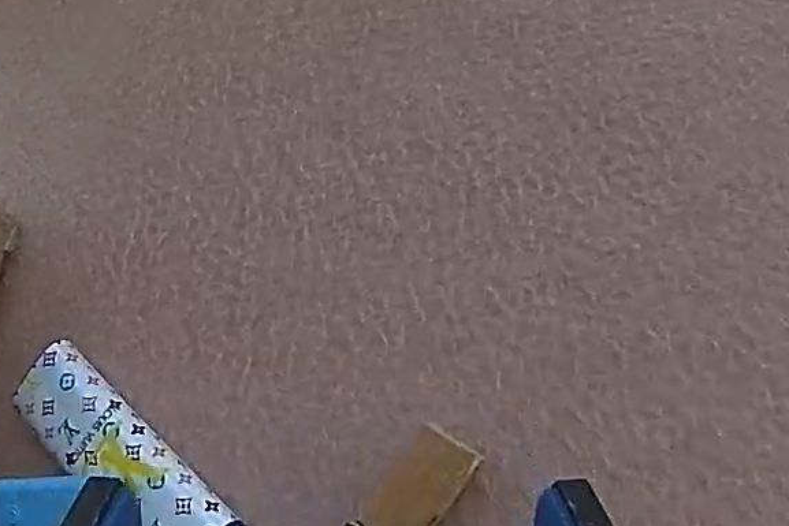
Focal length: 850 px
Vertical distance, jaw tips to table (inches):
1.6
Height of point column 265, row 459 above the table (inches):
0.0
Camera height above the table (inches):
6.6
